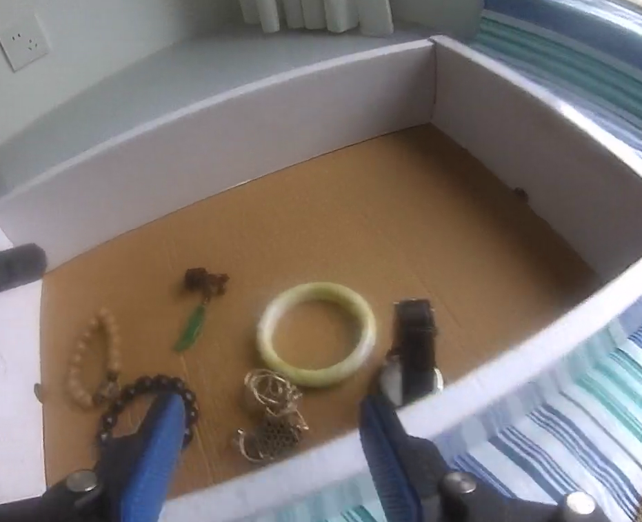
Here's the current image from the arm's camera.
What's the as-the-crow-flies distance from the watch at (x=415, y=347) to pixel (x=283, y=378)? Answer: around 8.2 centimeters
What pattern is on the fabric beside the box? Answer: Blue, green and white stripes
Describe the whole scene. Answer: An open cardboard box with white sides and a brown bottom holds several pieces of jewellery and accessories, including a pale green bangle, beaded bracelets and a dark-strapped watch. Two gripper fingers with blue pads reach in from the bottom of the view. Striped fabric lies beside the box, and a wall socket is visible in the background.
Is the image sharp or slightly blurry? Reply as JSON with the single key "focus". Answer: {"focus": "slightly blurry"}
Between the watch at (x=415, y=347) and pixel (x=405, y=217), which is nearer the lens? Answer: the watch at (x=415, y=347)
Find the depth of pixel (x=460, y=99). Answer: around 37.5 centimeters
Compute the norm of the vector from pixel (x=531, y=212) to pixel (x=460, y=99). Answer: around 13.2 centimeters
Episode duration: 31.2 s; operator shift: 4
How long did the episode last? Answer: The episode lasted 31.2 s.
